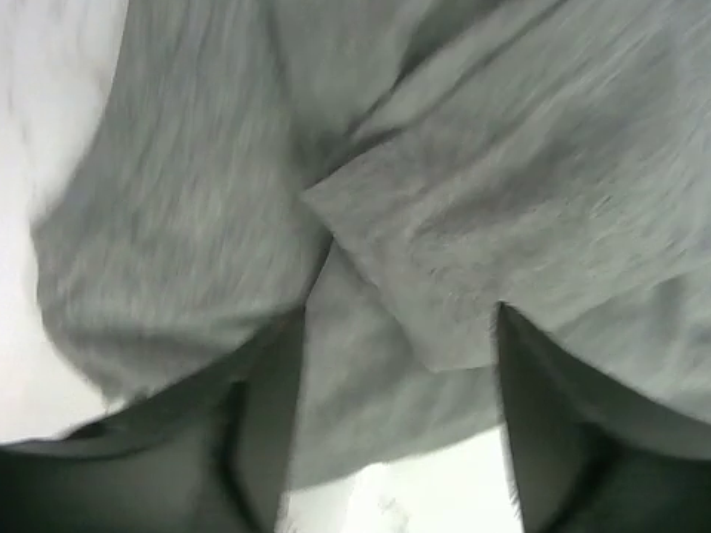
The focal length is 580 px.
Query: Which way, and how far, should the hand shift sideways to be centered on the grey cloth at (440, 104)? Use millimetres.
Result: 16 to the right
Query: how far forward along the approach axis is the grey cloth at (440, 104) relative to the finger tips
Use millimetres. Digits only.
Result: 100
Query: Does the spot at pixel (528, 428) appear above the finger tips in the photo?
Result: no
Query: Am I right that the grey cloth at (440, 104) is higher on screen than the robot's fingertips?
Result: yes
